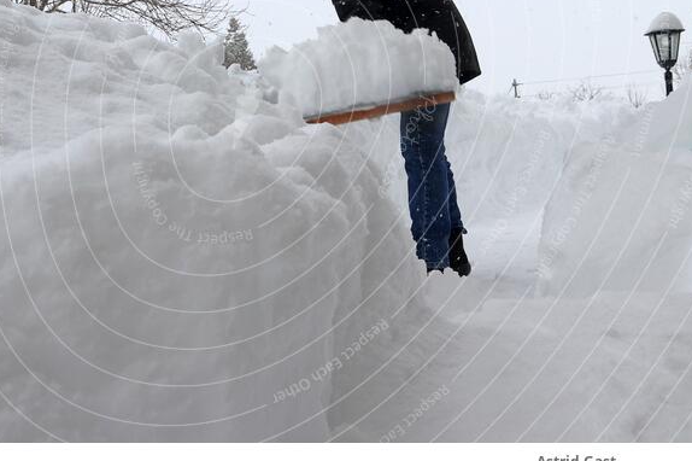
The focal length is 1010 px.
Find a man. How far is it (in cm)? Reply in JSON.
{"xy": [408, 7], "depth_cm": 421.6}
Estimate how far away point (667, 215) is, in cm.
406.7
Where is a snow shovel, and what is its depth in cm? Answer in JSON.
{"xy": [380, 109], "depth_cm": 350.8}
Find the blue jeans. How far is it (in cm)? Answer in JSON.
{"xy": [429, 182], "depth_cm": 426.4}
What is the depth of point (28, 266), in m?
2.128
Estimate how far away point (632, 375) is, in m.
2.692
